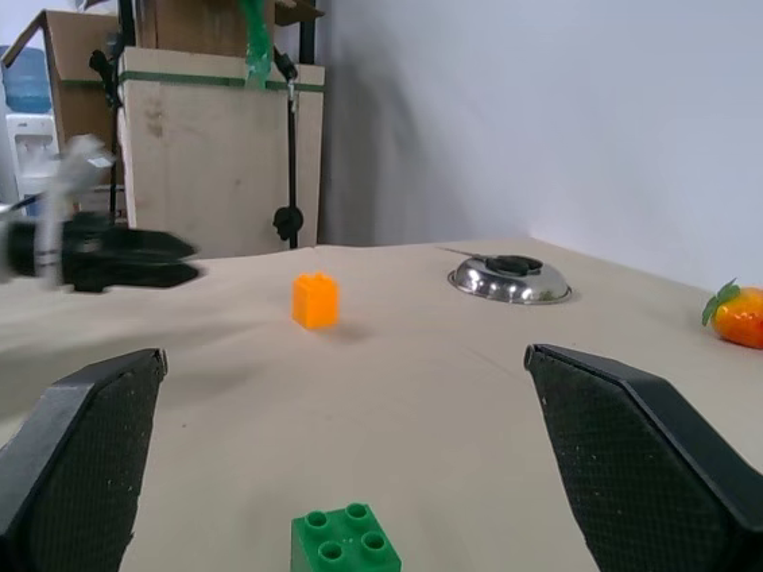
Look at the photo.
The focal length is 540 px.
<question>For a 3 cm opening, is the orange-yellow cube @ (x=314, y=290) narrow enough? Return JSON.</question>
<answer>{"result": false}</answer>
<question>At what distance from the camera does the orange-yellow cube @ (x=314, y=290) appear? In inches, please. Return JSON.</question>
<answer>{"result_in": 19.1}</answer>
